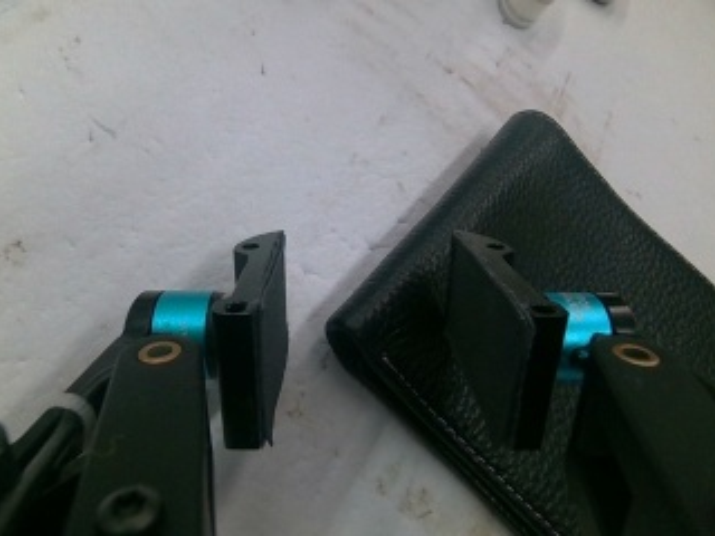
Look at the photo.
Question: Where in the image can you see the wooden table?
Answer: not in this picture

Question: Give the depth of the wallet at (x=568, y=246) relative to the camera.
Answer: approximately 134 mm

